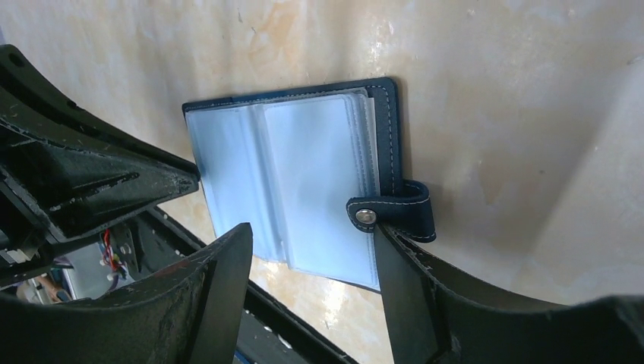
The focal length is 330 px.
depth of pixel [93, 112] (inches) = 13.5
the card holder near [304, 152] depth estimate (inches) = 6.4
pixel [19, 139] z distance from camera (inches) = 6.3
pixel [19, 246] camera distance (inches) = 6.8
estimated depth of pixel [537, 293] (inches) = 4.7
